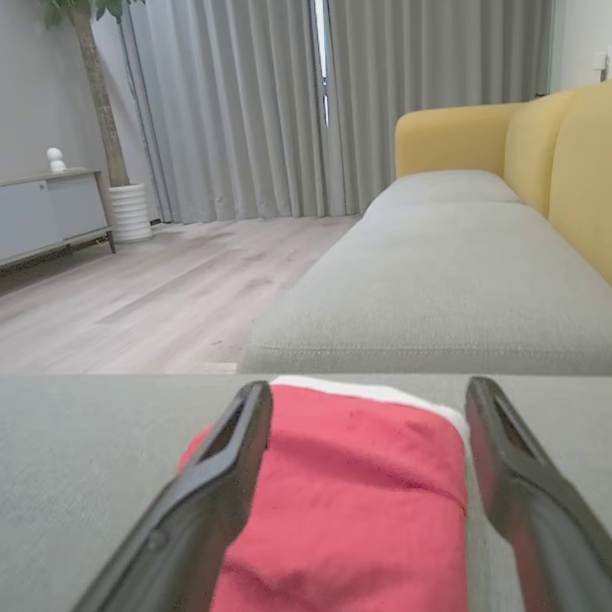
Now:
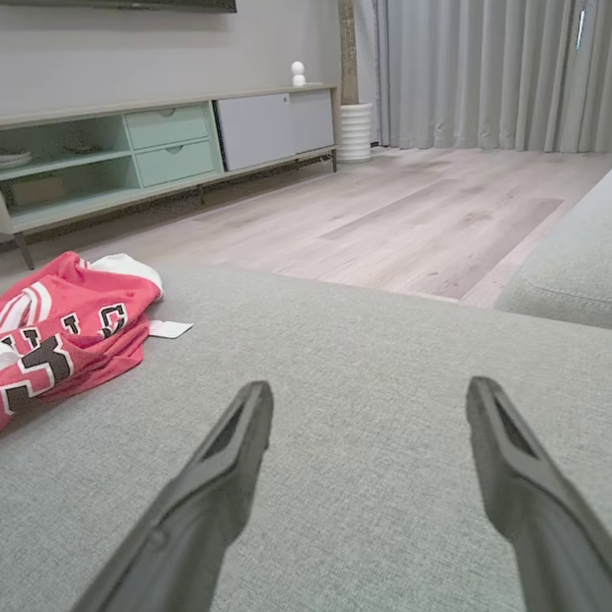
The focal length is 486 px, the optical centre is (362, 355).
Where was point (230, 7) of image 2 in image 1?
out of view
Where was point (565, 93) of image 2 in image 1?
[325, 165]
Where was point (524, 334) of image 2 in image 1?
[211, 393]
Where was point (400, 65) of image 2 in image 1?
[169, 146]
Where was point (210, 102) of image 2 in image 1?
out of view
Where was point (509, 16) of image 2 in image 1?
[263, 101]
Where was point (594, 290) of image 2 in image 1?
[302, 341]
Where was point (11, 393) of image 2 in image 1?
out of view
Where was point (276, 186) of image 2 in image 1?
[46, 275]
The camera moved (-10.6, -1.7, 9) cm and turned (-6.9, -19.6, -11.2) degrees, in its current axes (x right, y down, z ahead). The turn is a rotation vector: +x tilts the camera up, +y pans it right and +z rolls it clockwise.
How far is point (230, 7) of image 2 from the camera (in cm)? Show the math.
In image 1: out of view, so can't triangulate
Estimated depth: about 244.3 cm
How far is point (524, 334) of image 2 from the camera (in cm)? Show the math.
In image 1: (211, 393)
Lens distortion: small
Without the rotation = (211, 393) rotated by (6.9, 19.6, 11.2) degrees = (382, 321)
Parallax in x = 382 - 524 = -142 px
Pixels from centre = 382 - 362 = 20 px
Depth = (focal length * move right - pixels from centre * move ahead) / parallax = (486 * (-10.6) - 20 * 9) / (-142) = (-5151.6 - 180) / (-142) = -5331.6 / (-142) = 37.5 cm
